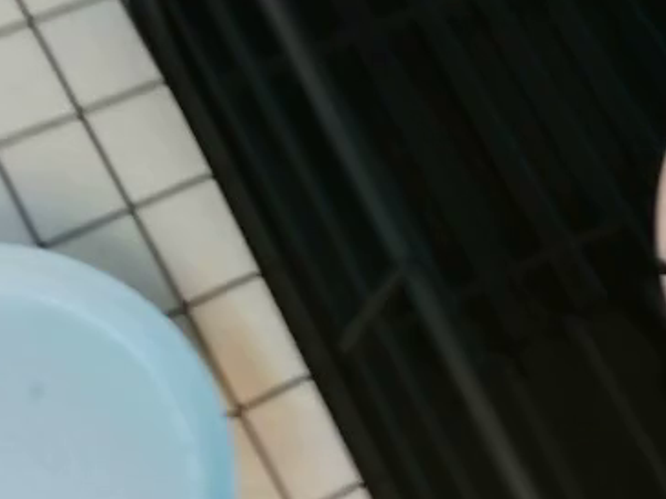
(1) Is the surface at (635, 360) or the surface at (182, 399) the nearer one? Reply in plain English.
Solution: The nearer one is the surface at (182, 399).
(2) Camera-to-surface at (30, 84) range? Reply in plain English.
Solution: The surface at (30, 84) sits about 46.6 centimetres away.
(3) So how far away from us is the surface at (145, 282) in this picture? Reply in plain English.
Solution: 44.6 centimetres.
